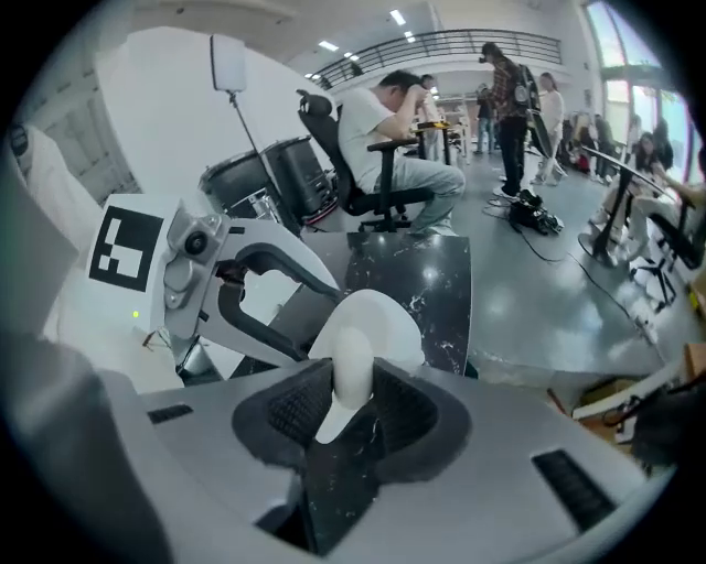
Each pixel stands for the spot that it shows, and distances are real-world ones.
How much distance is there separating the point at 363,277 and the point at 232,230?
0.695 ft

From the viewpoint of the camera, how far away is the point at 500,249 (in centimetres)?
89.0

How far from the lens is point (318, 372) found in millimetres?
88

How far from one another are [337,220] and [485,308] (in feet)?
5.147

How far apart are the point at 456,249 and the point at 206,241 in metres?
0.342

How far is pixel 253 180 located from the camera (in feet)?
3.915

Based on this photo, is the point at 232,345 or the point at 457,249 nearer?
the point at 232,345

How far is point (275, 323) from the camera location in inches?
10.81

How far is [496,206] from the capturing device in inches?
47.22

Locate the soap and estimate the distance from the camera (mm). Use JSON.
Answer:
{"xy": [351, 359], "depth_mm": 104}

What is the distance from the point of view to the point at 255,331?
0.127 metres

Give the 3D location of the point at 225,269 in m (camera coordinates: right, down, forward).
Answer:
(-0.109, -0.008, 0.125)

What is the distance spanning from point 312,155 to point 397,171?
4.700ft

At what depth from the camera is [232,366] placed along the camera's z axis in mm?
232

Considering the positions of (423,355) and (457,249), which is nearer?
(423,355)

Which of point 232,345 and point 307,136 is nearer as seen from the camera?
point 232,345

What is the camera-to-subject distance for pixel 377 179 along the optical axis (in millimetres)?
810

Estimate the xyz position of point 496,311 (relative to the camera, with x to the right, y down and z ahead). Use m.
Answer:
(0.716, 0.159, 0.660)
